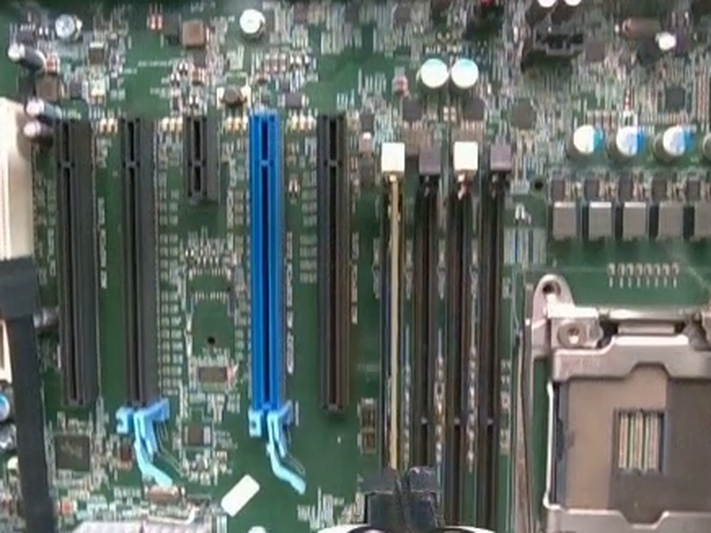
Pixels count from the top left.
**Question:** Find the distance between point (x=421, y=144) and the camera. (in cm)
**Answer:** Approx. 19.6 cm

**Question:** How far off is point (x=300, y=395) from whoever took this picture? (in cm)
**Answer:** Approx. 20.7 cm

**Question:** what is distance of point (x=537, y=152) to the camera
(in cm)
**Answer:** Approx. 20.0 cm

